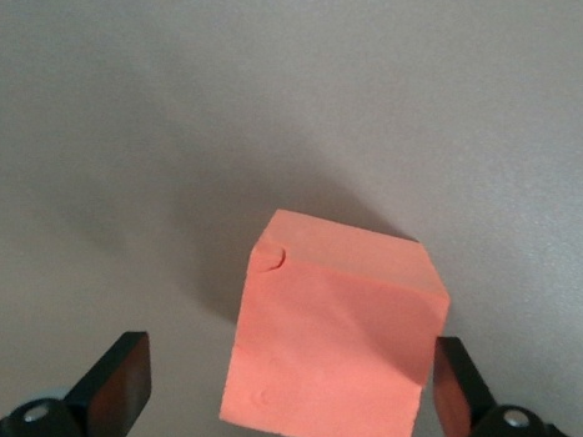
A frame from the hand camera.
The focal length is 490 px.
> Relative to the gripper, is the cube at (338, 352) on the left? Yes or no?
No.
